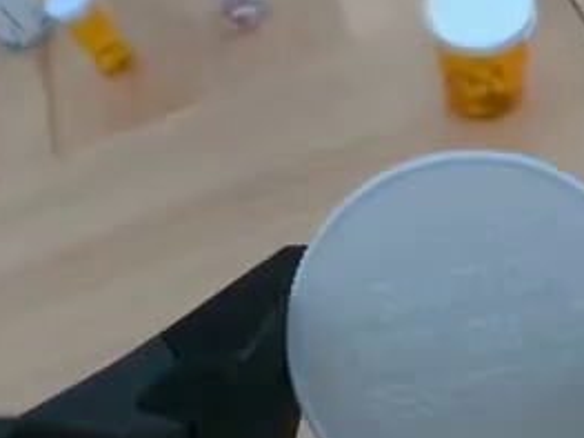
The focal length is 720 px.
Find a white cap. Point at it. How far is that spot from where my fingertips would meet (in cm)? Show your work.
Where the fingertips would meet: at (453, 272), depth ≈ 10.9 cm
White cap: at (480, 3), depth ≈ 29.5 cm
Ahead = object depth - fingertip depth = 29.5 - 10.9 = 18.6 cm
Right of the fingertips ≈ 2.9 cm
Down from the fingertips ≈ -7.9 cm
Distance = sqrt(ahead^2 + right^2 + down^2) = sqrt(18.6^2 + 2.9^2 + (-7.9)^2) = 20.4 cm
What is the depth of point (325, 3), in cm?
45.2
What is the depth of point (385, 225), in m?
0.090
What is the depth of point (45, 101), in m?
0.450
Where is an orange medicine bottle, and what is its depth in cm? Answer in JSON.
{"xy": [72, 7], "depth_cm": 39.7}
